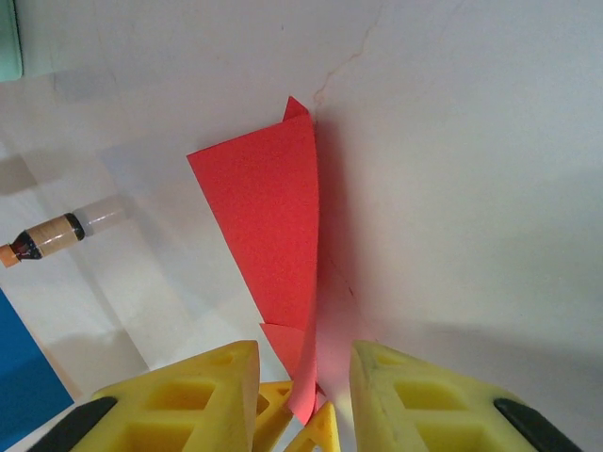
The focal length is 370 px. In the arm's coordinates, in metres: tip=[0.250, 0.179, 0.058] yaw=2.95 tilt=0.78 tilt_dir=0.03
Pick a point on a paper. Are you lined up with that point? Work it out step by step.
Paper: at (258, 178)
Where the gripper would land, going straight down: (407, 265)
Gap right in the image ≈ -0.070 m
Gap up in the image ≈ 0.008 m
Image right, in the arm's axes = (cos(yaw), sin(yaw)) = (cos(2.95), sin(2.95)) = (-0.982, 0.190)
Image up, in the arm's axes = (-sin(yaw), cos(yaw)) = (-0.190, -0.982)
Move = gap right * image right + gap up * image up = -0.070 * (-0.982, 0.190) + 0.008 * (-0.190, -0.982) = (0.067, -0.021) m
Goal = tip + move = (0.250, 0.179) + (0.067, -0.021) = (0.317, 0.158) m
Distance to move = sqrt(0.067^2 + (-0.021)^2) = 0.070 m
Lined up (within 0.02 m)? 0.070 >= 0.02, so no
